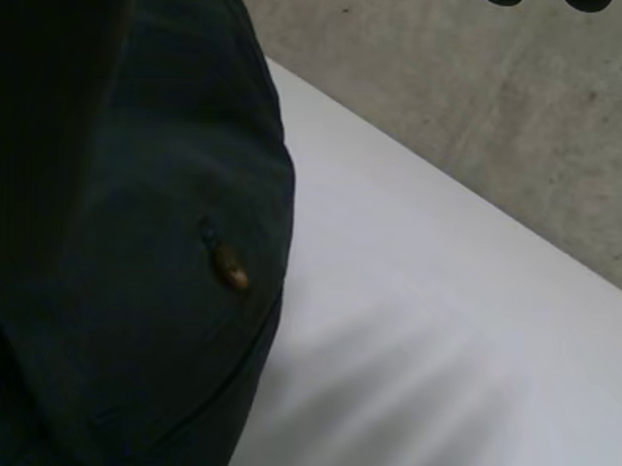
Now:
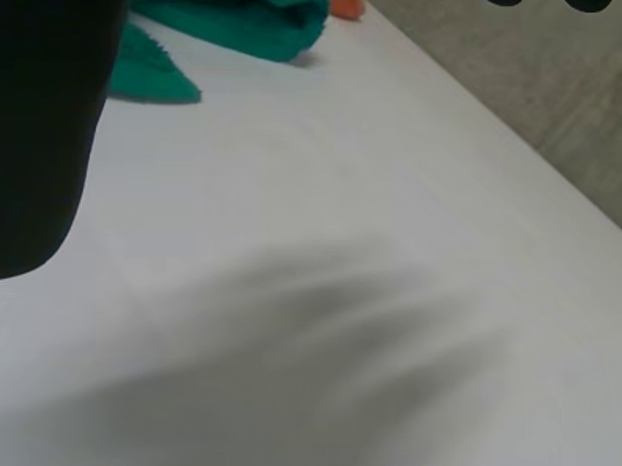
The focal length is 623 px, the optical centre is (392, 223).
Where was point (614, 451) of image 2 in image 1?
[536, 447]
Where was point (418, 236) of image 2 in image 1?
[324, 278]
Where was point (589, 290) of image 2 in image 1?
[502, 296]
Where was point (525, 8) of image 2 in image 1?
[406, 37]
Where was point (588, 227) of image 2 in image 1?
[497, 235]
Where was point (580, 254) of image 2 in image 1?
[490, 263]
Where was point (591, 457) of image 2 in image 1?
[512, 458]
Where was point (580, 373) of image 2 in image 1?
[496, 380]
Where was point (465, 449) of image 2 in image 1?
out of view
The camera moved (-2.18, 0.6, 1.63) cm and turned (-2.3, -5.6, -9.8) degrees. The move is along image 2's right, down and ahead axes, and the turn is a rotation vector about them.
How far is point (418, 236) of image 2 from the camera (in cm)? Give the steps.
In image 1: (324, 278)
Lens distortion: small
Corrected for the turn = (324, 278) rotated by (2.3, 5.6, 9.8) degrees = (379, 246)
Disparity in x = 379 - 418 = -39 px
Pixels from centre = 379 - 392 = -13 px
Depth = (focal length * move right - pixels from centre * move ahead) / disparity = (623 * (-2.18) - (-13) * 1.63) / (-39) = (-1358.14 - (-21.19)) / (-39) = -1336.95 / (-39) = 34.3 cm
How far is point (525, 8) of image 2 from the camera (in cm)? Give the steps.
In image 1: (406, 37)
Lens distortion: small
Corrected for the turn = (406, 37) rotated by (2.3, 5.6, 9.8) degrees = (502, 18)
Disparity in x = 502 - 525 = -23 px
Pixels from centre = 502 - 392 = 110 px
Depth = (focal length * move right - pixels from centre * move ahead) / disparity = (623 * (-2.18) - 110 * 1.63) / (-23) = (-1358.14 - 179.3) / (-23) = -1537.44 / (-23) = 66.8 cm
